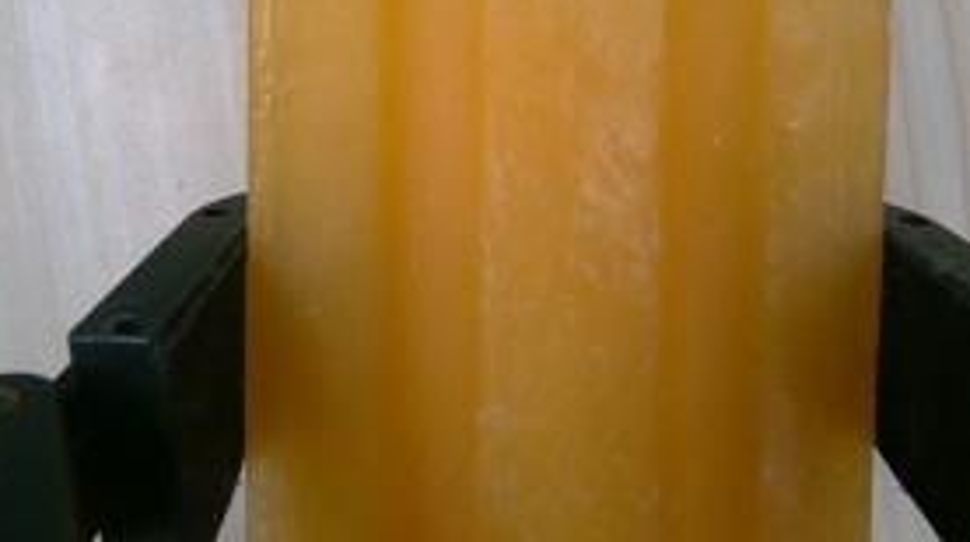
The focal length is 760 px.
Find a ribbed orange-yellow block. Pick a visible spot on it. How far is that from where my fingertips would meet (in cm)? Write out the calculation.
Where the fingertips would meet: at (534, 236), depth ≈ 11.2 cm
Ribbed orange-yellow block: at (565, 194), depth ≈ 7.7 cm
Ahead = object depth - fingertip depth = 7.7 - 11.2 = -3.5 cm
Right of the fingertips ≈ 0.0 cm
Down from the fingertips ≈ -0.7 cm
Distance = sqrt(ahead^2 + right^2 + down^2) = sqrt((-3.5)^2 + 0.0^2 + (-0.7)^2) = 3.6 cm
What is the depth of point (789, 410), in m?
0.078
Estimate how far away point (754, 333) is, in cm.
7.8
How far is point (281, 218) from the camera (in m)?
0.078
